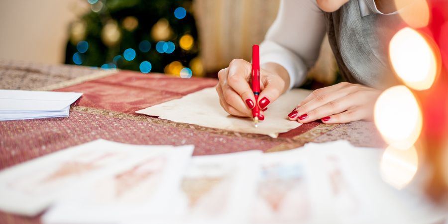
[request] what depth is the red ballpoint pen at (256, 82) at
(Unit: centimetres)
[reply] approx. 81.2cm
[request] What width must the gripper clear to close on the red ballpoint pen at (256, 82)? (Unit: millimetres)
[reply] approx. 11mm
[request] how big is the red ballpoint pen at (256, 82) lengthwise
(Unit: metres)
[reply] approx. 0.130m
